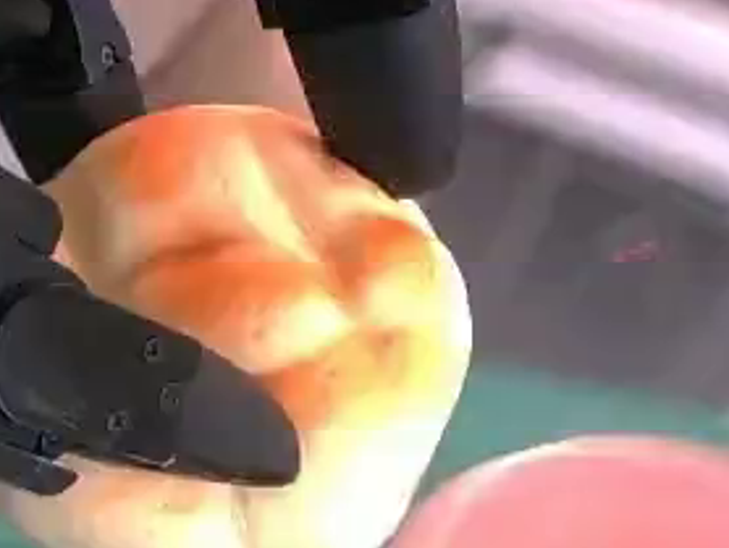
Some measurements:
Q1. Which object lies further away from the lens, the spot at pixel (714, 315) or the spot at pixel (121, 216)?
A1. the spot at pixel (714, 315)

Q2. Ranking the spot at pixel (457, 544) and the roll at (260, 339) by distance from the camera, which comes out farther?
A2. the spot at pixel (457, 544)

